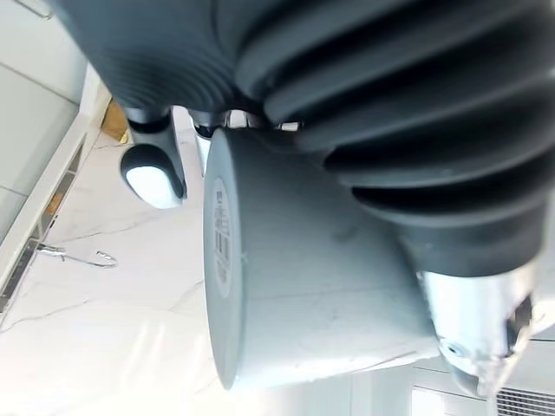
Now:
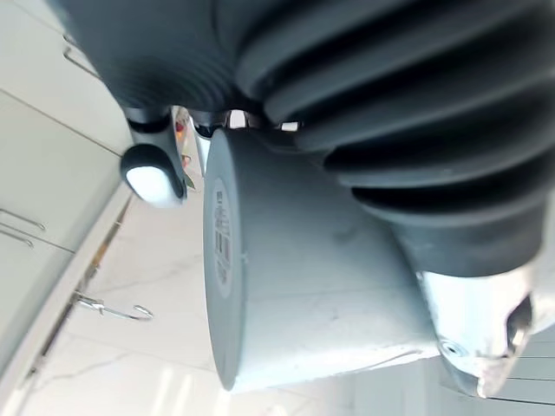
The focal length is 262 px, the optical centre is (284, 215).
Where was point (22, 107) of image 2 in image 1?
out of view
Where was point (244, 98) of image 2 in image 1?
on the gripper
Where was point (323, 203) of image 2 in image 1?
moved
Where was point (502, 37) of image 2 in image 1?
on the gripper
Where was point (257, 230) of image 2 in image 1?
moved
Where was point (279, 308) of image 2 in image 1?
moved
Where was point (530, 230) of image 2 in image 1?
on the gripper
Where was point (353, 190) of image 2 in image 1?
on the gripper
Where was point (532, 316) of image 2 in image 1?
on the gripper
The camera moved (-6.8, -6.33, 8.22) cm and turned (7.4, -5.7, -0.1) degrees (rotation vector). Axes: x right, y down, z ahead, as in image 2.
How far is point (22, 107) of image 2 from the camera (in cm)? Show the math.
In image 1: out of view, so can't triangulate
Depth by eye ~ 82.5 cm
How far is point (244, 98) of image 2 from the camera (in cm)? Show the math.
In image 1: it moves with the camera, so can't triangulate
Depth by eye ~ 8.0 cm
